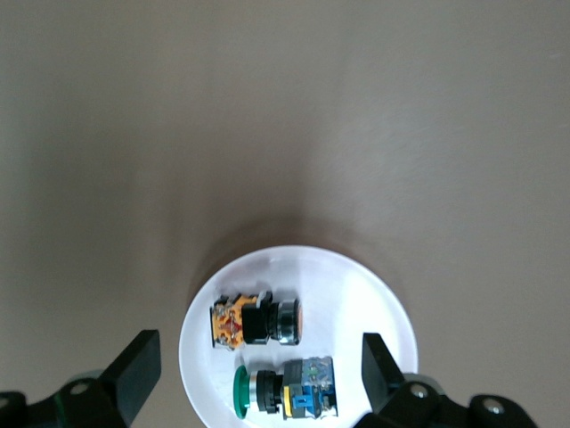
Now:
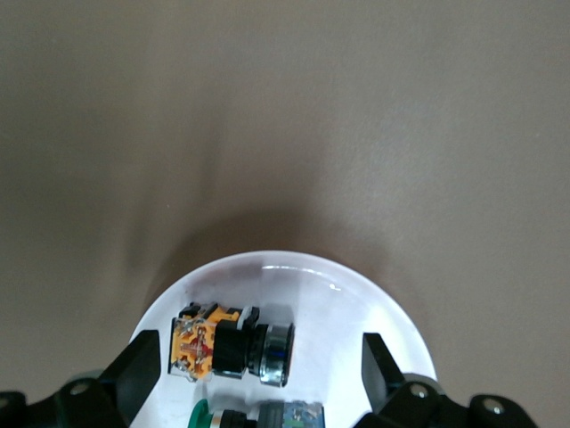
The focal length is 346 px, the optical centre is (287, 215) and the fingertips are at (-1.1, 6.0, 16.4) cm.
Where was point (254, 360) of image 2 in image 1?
[272, 328]
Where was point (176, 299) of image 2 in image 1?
[210, 294]
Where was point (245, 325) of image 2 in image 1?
[262, 304]
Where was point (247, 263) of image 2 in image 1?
[257, 259]
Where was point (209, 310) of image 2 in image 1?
[235, 298]
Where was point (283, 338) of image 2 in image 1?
[291, 310]
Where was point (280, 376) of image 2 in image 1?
[293, 338]
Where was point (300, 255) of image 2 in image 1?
[296, 247]
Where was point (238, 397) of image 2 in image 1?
[267, 360]
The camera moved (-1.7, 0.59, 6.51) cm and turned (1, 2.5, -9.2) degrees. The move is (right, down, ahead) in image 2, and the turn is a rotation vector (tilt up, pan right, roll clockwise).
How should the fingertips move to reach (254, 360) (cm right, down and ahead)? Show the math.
Same point in image 1: (272, 328)
Lens distortion: small
Without the rotation = (272, 328) rotated by (-1, -2.5, 9.2) degrees = (238, 330)
Shift in y = 330 - 360 = -30 px
Pixels from centre = 330 - 215 = 115 px
Depth = (focal length × move down - pixels from centre × move ahead) / shift = (346 × 0.59 - 115 × 6.51) / (-30) = (204.14 - 748.65) / (-30) = -544.51 / (-30) = 18.2 cm
Right of the camera = (x - centre x) × depth / focal length = (254 - 287) × 18.2 / 346 = -1.7 cm
Down from the camera = (y - centre y) × depth / focal length = (360 - 215) × 18.2 / 346 = 7.6 cm
Offset = (right, down, depth) - fingertips = (-1.7, 7.6, 18.2) - (-1.1, 6.0, 16.4) = (-0.6, 1.6, 1.8) cm
Between the fingers? no
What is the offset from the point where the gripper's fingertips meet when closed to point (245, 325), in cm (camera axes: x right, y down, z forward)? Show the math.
Same point in image 1: (262, 304)
Lens distortion: small
Without the rotation = (262, 304) rotated by (-1, -2.5, 9.2) degrees = (232, 304)
Shift in y = 304 - 325 = -21 px
Pixels from centre = 304 - 215 = 89 px
Depth = (focal length × move down - pixels from centre × move ahead) / shift = (346 × 0.59 - 89 × 6.51) / (-21) = (204.14 - 579.39) / (-21) = -375.25 / (-21) = 17.9 cm
Right of the camera = (x - centre x) × depth / focal length = (245 - 287) × 17.9 / 346 = -2.2 cm
Down from the camera = (y - centre y) × depth / focal length = (325 - 215) × 17.9 / 346 = 5.7 cm
Offset = (right, down, depth) - fingertips = (-2.2, 5.7, 17.9) - (-1.1, 6.0, 16.4) = (-1.1, -0.3, 1.5) cm
Between the fingers? no
